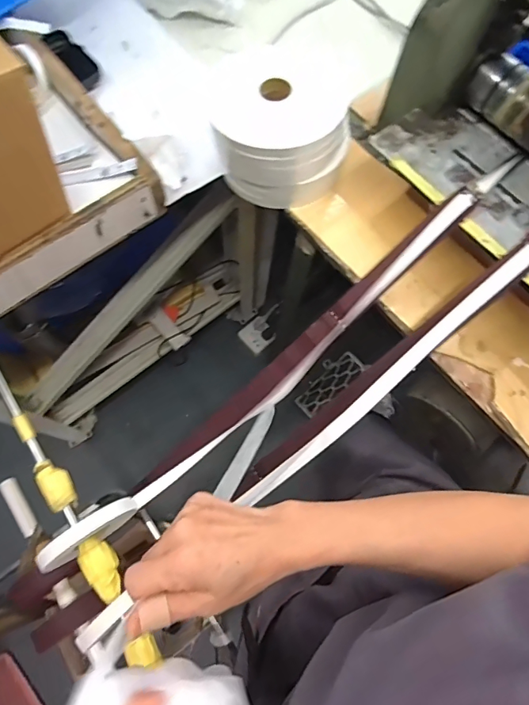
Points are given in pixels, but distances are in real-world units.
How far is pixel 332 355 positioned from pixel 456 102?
789 mm

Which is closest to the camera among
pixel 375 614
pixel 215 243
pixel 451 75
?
pixel 375 614

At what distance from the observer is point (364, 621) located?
1.023 feet

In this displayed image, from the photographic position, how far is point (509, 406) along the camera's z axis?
0.50 m

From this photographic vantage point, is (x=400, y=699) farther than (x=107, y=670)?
No

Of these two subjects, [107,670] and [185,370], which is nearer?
[107,670]

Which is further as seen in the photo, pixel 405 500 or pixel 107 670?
pixel 405 500

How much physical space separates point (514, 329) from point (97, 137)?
58.1 centimetres

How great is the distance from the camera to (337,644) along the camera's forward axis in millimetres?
300

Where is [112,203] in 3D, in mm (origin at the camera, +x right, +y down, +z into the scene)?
(-177, -173, 513)

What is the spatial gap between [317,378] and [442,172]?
2.616ft

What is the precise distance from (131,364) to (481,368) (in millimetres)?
823

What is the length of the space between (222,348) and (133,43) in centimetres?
85.0

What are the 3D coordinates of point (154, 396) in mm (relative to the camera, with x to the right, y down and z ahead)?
(-325, 129, 1296)

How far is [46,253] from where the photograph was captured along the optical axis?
0.50 metres

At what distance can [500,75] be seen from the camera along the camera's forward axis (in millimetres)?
483

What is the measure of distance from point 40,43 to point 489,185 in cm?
58.8

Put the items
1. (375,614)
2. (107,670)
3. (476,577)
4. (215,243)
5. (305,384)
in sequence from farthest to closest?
(305,384) > (215,243) > (375,614) > (476,577) > (107,670)

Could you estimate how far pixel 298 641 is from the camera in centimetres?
40.3

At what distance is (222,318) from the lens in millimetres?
1380

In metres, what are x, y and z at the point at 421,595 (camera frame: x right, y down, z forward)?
(0.113, 0.174, 0.316)

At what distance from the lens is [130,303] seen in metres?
0.81

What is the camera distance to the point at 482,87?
19.51 inches
